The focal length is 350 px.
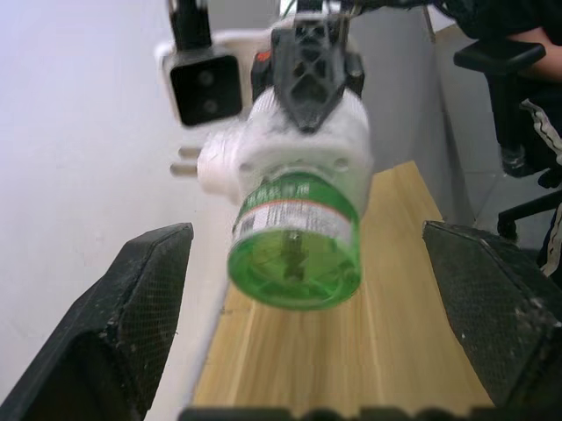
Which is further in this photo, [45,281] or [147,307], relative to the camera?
[45,281]

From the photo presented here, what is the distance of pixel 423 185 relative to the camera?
20.06 inches

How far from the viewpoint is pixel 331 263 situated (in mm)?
97

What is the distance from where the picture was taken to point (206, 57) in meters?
0.189

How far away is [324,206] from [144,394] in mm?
62

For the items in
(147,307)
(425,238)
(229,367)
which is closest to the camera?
(147,307)

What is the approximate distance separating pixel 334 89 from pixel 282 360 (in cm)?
29.7

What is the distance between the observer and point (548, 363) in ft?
0.196

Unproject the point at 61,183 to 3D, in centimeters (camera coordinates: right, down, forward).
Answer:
(-19.4, -2.3, 30.3)

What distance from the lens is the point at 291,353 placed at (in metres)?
0.350

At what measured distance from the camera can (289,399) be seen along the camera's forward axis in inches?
12.18

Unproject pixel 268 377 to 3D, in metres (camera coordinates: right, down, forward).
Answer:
(-0.012, 0.166, 0.339)

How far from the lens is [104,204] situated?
1.115ft

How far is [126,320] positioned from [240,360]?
1.128 ft

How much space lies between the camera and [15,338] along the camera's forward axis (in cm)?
23.3

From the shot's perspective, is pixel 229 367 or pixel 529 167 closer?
pixel 229 367

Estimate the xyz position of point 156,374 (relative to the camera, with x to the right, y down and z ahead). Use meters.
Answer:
(-0.026, 0.035, 0.072)

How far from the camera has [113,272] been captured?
0.070m

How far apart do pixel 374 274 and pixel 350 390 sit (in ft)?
0.433

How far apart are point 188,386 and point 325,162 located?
1.133 feet

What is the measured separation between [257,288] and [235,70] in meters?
0.146

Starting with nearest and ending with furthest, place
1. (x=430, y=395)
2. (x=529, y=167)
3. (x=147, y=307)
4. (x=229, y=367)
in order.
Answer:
(x=147, y=307)
(x=430, y=395)
(x=229, y=367)
(x=529, y=167)

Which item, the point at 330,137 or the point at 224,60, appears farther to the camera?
the point at 224,60
